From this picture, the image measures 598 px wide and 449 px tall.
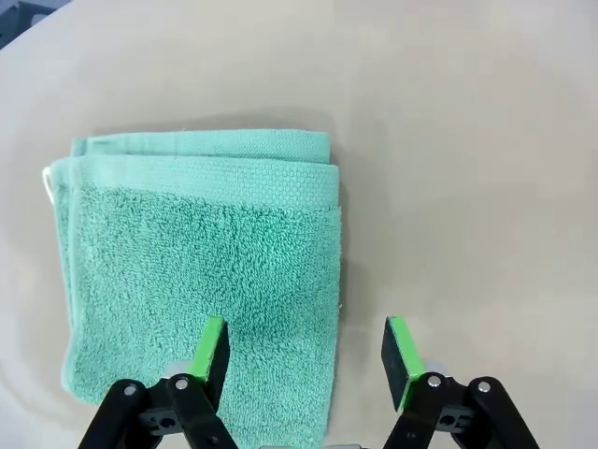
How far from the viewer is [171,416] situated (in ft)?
0.28

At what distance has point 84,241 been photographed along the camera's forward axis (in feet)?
0.54

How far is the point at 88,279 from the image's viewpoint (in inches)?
6.55

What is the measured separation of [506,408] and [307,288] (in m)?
0.09

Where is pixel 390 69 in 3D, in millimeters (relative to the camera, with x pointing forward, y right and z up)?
(147, 44, 79)

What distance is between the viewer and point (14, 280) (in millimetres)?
226

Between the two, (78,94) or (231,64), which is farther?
(78,94)

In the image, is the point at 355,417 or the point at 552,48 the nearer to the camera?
the point at 552,48

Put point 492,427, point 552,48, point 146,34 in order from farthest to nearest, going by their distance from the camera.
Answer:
1. point 146,34
2. point 552,48
3. point 492,427

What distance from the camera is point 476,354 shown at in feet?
0.52

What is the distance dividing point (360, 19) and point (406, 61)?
32 millimetres

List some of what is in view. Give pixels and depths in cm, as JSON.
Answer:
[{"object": "towel", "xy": [196, 243], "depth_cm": 14.9}]

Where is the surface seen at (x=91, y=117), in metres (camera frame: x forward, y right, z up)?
(0.183, -0.137, 0.075)

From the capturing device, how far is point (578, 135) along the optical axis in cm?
13.1

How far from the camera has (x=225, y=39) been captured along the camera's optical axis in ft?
0.52

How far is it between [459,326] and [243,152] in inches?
5.43

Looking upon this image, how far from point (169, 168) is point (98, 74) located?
0.10 meters

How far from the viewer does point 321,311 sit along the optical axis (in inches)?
5.75
